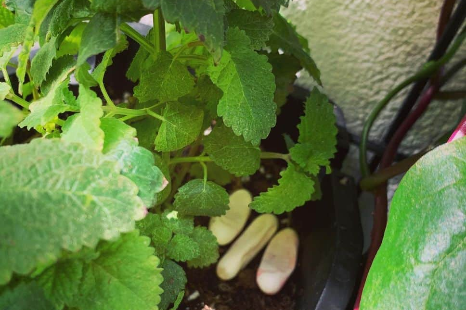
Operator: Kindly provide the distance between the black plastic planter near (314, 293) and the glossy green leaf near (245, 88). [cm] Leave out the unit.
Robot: 10.7
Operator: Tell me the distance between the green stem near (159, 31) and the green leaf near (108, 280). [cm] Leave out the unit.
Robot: 10.4
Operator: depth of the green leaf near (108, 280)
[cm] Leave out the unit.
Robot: 23.8
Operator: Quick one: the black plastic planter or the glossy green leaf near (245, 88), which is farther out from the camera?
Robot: black plastic planter
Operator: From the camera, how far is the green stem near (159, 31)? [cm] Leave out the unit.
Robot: 28.7
